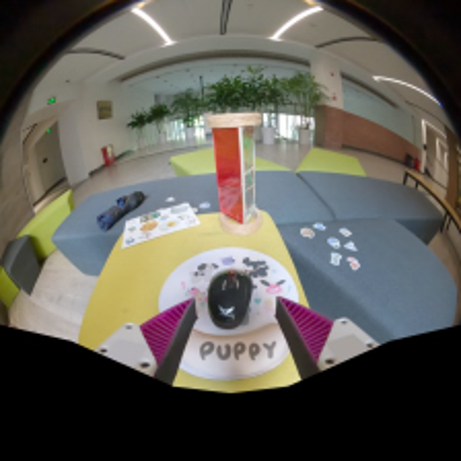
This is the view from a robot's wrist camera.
<question>how wide is the dark computer mouse near 229,291, more than 0.04 m?</question>
<answer>yes</answer>
<question>What depth does the camera see the dark computer mouse near 229,291 at, in meters? Answer in a sentence.</question>
<answer>In this image, the depth of the dark computer mouse near 229,291 is roughly 0.231 m.</answer>
